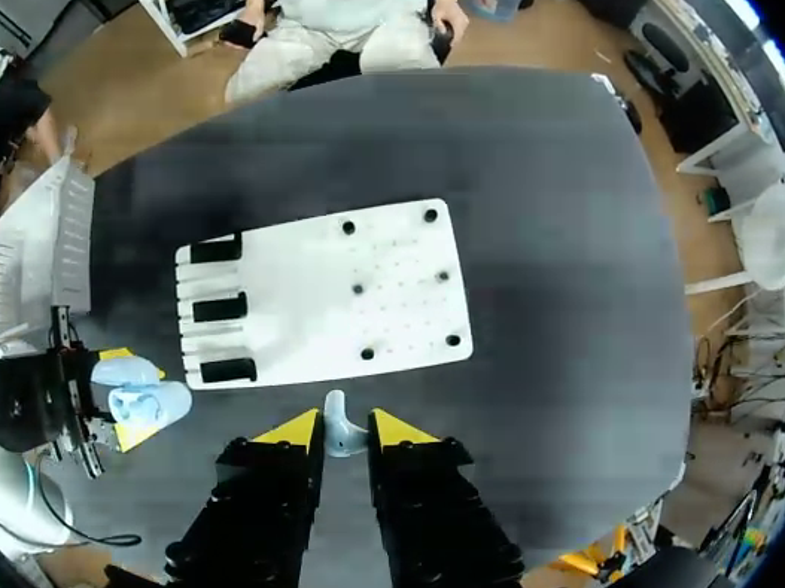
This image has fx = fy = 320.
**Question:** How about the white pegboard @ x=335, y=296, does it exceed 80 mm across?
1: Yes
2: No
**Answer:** 1

